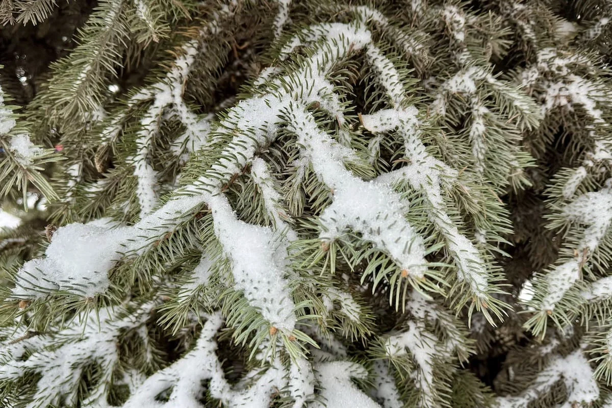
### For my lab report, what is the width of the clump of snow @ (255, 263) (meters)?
0.039m

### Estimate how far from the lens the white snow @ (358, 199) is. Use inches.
11.1in

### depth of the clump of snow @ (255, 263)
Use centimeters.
29.3cm

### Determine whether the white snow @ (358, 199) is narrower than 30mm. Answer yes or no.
no

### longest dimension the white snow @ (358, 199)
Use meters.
0.133m

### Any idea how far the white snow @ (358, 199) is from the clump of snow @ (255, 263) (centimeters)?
8.0cm

